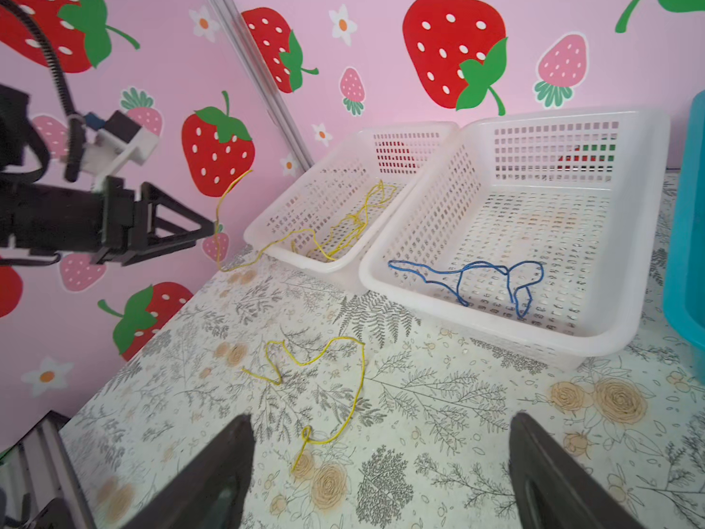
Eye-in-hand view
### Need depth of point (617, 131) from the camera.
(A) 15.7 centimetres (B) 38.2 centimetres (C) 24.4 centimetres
(B)

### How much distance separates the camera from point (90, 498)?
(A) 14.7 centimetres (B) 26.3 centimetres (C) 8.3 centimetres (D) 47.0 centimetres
(D)

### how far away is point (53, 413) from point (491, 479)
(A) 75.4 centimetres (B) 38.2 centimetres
(A)

